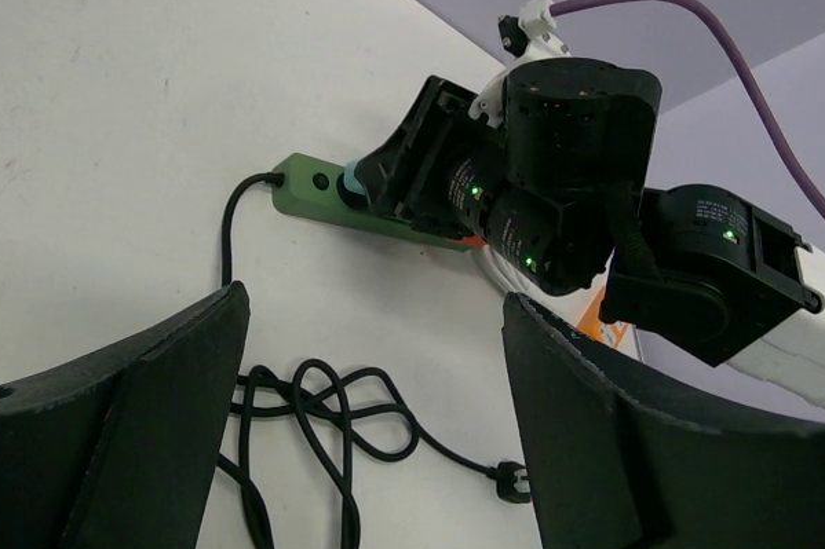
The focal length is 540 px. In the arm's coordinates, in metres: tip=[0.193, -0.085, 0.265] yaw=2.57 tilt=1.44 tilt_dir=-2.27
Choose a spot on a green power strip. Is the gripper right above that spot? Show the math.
Green power strip: at (310, 198)
Going straight down, the gripper lands at: (92, 420)
Error right in the image: about 0.112 m
Error up in the image: about 0.191 m
Image right, in the arm's axes = (cos(yaw), sin(yaw)) = (cos(2.57), sin(2.57)) = (-0.841, 0.541)
Image up, in the arm's axes = (-sin(yaw), cos(yaw)) = (-0.541, -0.841)
Move = error right * image right + error up * image up = 0.112 * (-0.841, 0.541) + 0.191 * (-0.541, -0.841) = (-0.198, -0.100) m
Goal = tip + move = (0.193, -0.085) + (-0.198, -0.100) = (-0.005, -0.185) m
Length of the move = sqrt((-0.198)^2 + (-0.100)^2) = 0.222 m
Lined up (within 0.02 m)? 0.222 >= 0.02, so no
